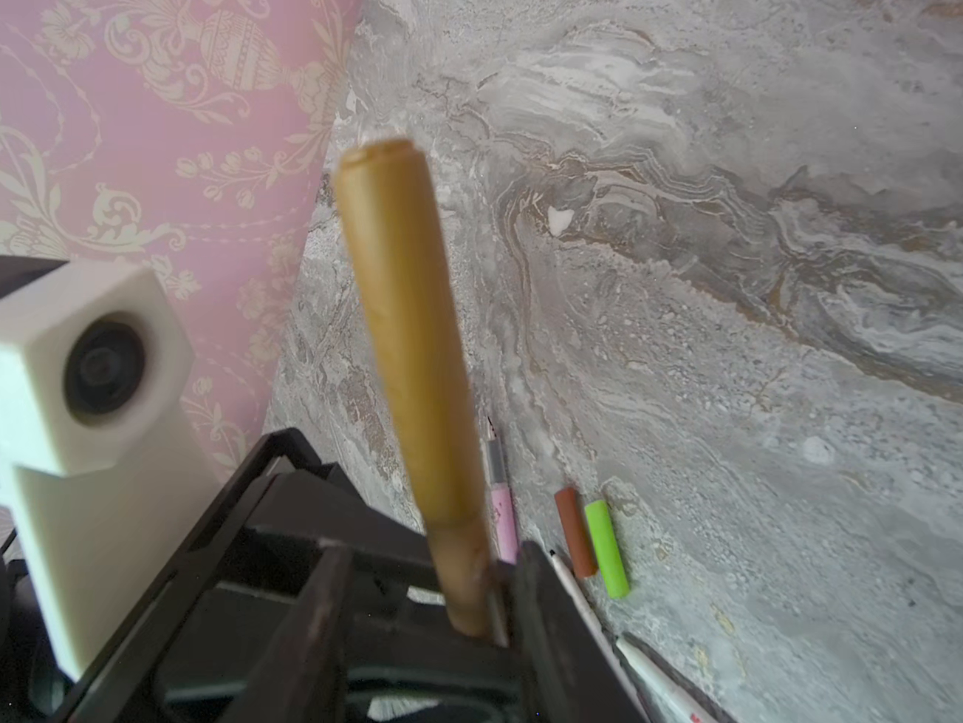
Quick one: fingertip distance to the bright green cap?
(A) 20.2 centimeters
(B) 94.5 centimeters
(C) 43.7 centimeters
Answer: A
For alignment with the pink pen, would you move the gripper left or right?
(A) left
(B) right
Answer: B
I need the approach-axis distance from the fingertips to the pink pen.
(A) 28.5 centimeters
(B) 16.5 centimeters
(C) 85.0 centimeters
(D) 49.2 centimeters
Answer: B
